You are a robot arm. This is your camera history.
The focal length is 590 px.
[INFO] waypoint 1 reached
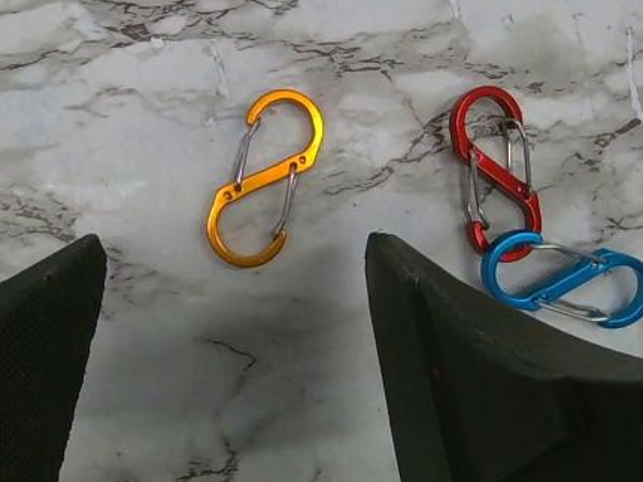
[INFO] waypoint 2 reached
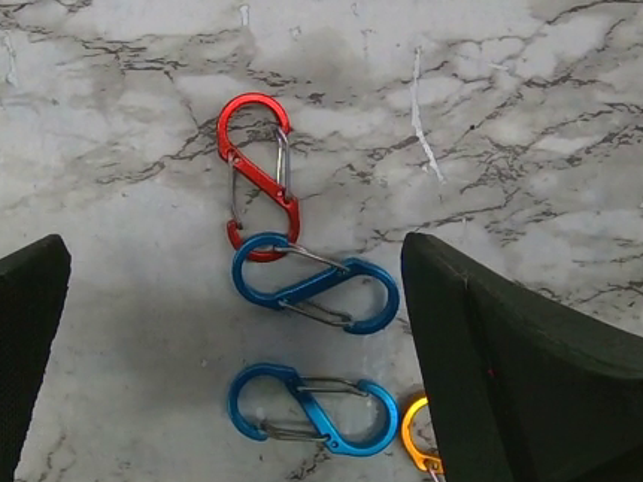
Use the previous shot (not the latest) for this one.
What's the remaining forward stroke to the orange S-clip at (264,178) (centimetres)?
Roughly 2.2 cm ahead of the tips.
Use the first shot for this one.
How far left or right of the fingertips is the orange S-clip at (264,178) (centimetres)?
It's 0.8 cm to the right.
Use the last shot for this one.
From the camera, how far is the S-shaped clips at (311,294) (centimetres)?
I'd say 17.4 cm.
